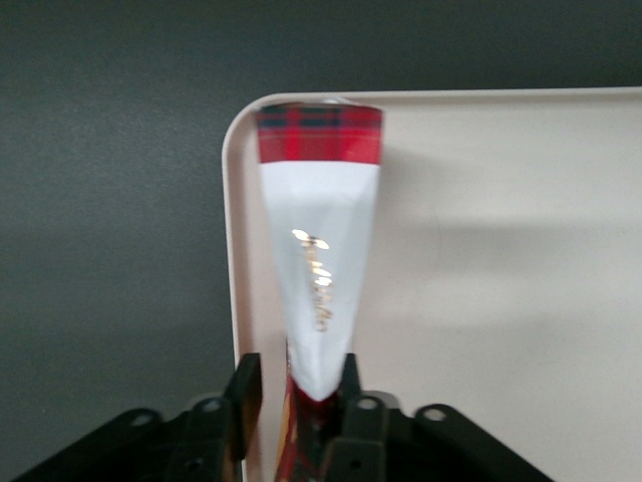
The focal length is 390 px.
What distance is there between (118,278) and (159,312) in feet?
0.104

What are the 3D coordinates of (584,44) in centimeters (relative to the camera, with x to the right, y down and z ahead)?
(14.6, -11.3, 21.7)

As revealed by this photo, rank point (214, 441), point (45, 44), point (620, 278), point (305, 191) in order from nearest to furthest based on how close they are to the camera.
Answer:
1. point (214, 441)
2. point (305, 191)
3. point (45, 44)
4. point (620, 278)

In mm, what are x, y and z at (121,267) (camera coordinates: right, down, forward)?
(-121, 13, 232)

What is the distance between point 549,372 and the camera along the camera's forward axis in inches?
9.64

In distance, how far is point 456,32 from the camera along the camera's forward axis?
215 millimetres

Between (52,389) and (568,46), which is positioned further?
(52,389)

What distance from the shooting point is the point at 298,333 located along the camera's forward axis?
13.5 centimetres

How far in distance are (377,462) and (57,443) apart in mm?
257

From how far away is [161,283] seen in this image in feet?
0.766

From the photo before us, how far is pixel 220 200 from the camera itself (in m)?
0.227

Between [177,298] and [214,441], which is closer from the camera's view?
[214,441]

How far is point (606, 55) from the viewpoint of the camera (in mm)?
218

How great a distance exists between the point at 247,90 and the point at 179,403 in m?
0.195

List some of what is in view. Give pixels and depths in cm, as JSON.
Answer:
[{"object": "red cookie box", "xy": [320, 251], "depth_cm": 13.6}]

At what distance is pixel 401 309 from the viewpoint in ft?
0.777

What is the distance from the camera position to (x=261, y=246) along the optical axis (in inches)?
9.03

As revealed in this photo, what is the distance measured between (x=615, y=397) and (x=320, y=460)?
22.2 cm
